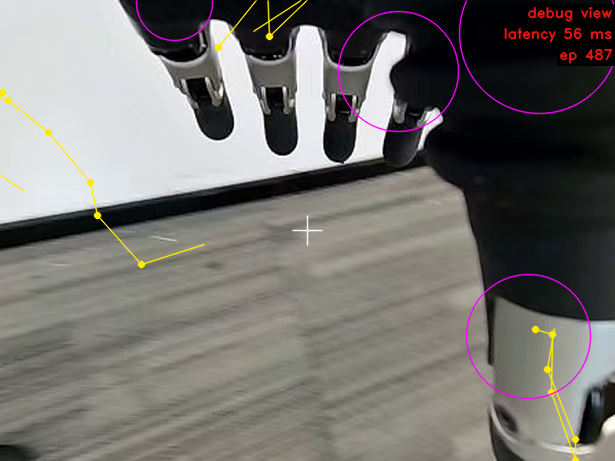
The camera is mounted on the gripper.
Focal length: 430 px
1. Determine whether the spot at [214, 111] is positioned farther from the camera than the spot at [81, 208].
nope
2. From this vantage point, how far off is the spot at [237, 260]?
24.1 in
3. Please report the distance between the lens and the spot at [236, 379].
21.5 in
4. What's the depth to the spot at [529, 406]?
2.9 in
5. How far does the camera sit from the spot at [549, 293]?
2.5 in
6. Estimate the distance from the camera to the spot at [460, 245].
27.7 in
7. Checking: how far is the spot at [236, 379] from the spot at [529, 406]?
20.3 in
